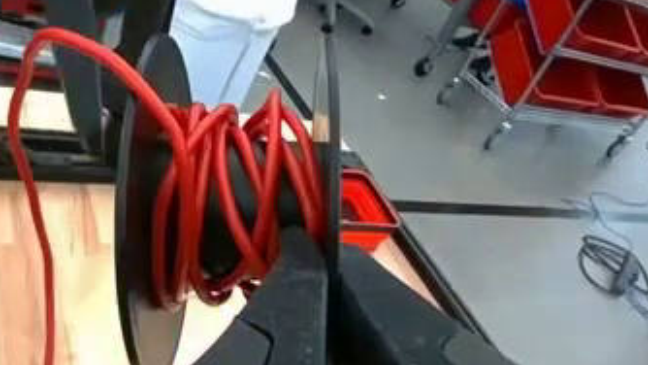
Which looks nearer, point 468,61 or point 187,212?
point 187,212

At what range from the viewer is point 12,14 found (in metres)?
2.032

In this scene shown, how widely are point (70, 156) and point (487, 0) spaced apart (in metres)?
3.267

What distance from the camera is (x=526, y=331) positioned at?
2.249 m

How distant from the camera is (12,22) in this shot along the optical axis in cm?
207.5

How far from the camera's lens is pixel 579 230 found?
119.78 inches

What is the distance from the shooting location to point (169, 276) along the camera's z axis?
125 millimetres

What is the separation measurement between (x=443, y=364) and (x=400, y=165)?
2764mm

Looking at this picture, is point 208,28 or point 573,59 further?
point 573,59

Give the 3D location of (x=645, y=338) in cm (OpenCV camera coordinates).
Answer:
(122.5, 59.8, 253.8)

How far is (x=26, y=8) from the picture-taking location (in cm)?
202.8

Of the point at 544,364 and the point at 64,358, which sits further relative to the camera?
the point at 544,364

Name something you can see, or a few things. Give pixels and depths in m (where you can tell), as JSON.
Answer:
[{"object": "spool", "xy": [210, 204], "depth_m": 0.125}, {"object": "cord", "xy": [35, 199]}]

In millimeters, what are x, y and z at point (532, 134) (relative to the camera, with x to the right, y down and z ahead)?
(1208, -282, 3781)

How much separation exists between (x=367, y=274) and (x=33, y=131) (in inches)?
28.26

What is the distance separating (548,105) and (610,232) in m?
0.712

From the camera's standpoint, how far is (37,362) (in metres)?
0.513

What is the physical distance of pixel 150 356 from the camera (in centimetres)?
12.0
